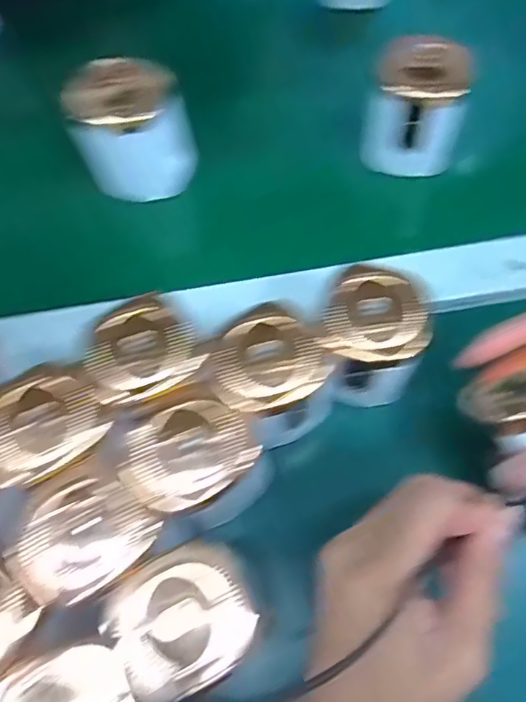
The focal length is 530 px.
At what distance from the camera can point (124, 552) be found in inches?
9.03

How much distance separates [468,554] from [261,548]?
0.391 ft

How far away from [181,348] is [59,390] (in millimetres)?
60

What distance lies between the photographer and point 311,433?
313 millimetres

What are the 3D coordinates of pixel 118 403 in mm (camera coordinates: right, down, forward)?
(-68, 25, 256)

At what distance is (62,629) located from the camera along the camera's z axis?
219 mm

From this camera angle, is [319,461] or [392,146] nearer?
[319,461]

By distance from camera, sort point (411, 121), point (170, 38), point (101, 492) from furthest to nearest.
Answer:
point (170, 38) > point (411, 121) > point (101, 492)

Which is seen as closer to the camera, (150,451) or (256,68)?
(150,451)

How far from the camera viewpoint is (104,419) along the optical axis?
256 mm

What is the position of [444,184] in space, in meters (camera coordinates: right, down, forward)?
(0.283, -0.259, 0.803)

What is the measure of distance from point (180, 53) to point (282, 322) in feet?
1.850

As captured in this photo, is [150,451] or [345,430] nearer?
[150,451]

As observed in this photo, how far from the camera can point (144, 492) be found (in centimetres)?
23.8

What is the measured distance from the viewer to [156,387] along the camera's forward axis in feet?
0.845

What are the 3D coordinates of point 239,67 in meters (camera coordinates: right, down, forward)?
(-0.029, -0.367, 0.691)

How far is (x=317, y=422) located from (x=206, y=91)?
0.567 meters

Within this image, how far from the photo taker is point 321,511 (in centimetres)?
30.0

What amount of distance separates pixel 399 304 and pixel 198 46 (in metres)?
0.570

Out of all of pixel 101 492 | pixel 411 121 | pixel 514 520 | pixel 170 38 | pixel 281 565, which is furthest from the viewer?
pixel 170 38

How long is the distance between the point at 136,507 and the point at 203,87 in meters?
0.635

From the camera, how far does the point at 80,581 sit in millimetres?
224

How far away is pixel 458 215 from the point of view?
31.97 inches
